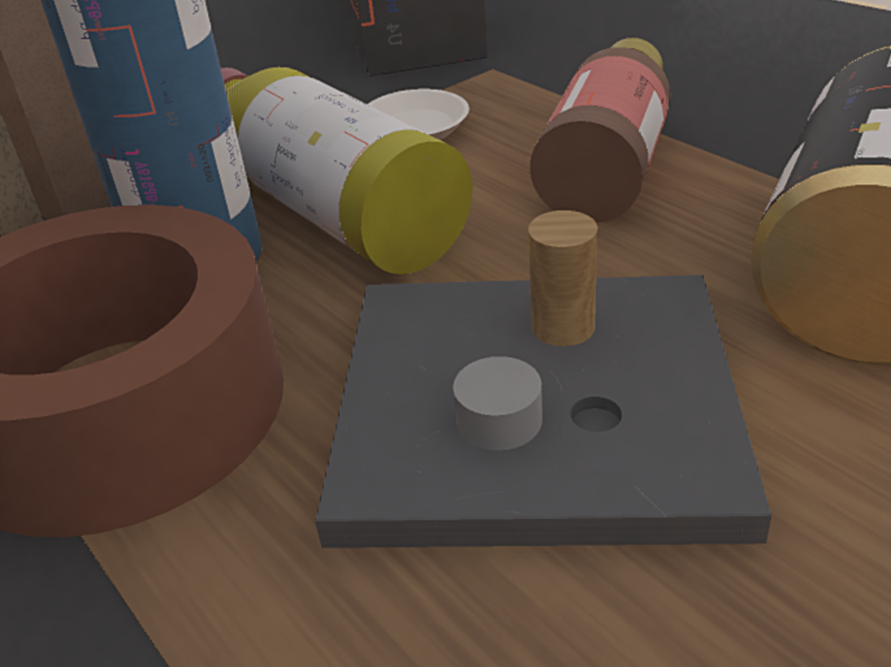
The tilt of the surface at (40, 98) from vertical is 0°.
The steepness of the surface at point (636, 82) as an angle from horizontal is 31°.
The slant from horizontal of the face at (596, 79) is 11°.
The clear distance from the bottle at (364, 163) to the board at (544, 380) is 1 cm.
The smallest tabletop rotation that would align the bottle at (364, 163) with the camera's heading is 36°.
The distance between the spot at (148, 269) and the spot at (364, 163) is 9 cm.
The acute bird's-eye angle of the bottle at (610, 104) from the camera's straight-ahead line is 23°.
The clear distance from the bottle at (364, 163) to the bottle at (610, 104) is 3 cm.
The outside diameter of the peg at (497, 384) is 3 cm.
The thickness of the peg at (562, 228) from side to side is 2 cm.
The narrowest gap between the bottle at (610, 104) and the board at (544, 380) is 5 cm.
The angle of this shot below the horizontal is 38°.
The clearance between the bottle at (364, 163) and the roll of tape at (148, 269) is 4 cm.
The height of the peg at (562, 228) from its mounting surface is 4 cm.
